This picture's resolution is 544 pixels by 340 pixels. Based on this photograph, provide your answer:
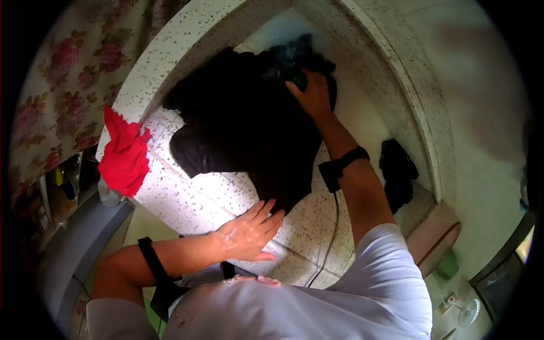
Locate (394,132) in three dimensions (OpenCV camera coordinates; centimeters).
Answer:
(40.0, -13.5, 46.3)

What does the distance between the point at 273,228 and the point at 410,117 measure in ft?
1.431

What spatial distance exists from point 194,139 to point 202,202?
0.115 m

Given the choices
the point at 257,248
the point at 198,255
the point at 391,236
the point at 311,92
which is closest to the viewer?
the point at 391,236

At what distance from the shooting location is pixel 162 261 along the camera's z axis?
19.2 centimetres

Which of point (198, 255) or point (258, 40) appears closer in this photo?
point (198, 255)

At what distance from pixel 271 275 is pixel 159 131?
415 mm

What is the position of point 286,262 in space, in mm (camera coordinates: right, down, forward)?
(32, 214, 378)

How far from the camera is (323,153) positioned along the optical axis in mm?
438

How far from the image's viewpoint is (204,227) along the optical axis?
12.22 inches

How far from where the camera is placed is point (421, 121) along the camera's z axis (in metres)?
0.278

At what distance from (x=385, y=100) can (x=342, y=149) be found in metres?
0.237

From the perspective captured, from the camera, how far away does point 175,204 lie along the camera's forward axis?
0.282 meters

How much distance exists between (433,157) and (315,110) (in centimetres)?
36.3

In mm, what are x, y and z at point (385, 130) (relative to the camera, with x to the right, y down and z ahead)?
(376, -144, 484)

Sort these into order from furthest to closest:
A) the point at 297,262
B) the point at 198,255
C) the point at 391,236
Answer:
1. the point at 297,262
2. the point at 198,255
3. the point at 391,236

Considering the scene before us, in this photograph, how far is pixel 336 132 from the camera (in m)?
0.326

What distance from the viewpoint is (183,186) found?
0.275 metres

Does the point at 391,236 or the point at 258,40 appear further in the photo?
the point at 258,40

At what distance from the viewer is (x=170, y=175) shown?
261 millimetres

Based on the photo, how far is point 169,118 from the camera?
27.6 centimetres

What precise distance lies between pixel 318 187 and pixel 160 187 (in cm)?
35.7

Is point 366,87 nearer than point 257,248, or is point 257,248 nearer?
point 257,248
